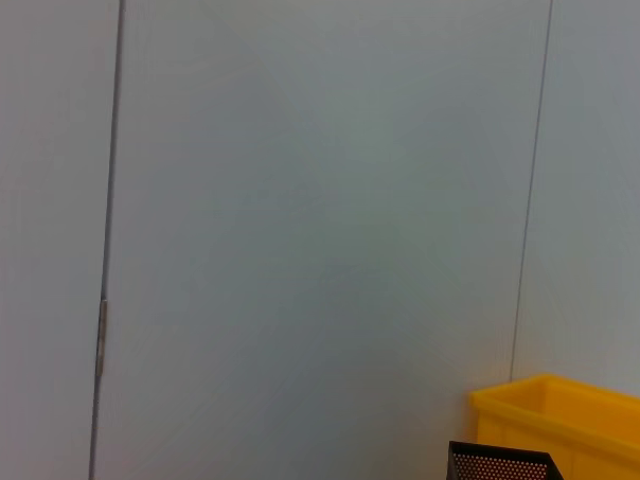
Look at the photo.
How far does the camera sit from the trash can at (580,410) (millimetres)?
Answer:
That's 630 millimetres.
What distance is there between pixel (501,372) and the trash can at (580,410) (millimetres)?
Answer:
My estimate is 89 millimetres.
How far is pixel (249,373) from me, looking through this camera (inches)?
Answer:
Estimated at 17.2 inches.
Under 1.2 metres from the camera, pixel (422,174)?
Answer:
yes
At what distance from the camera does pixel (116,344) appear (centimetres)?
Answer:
The camera is 38.0 centimetres from pixel (116,344).
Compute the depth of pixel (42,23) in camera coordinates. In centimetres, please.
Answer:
The camera is 34.1 centimetres from pixel (42,23).
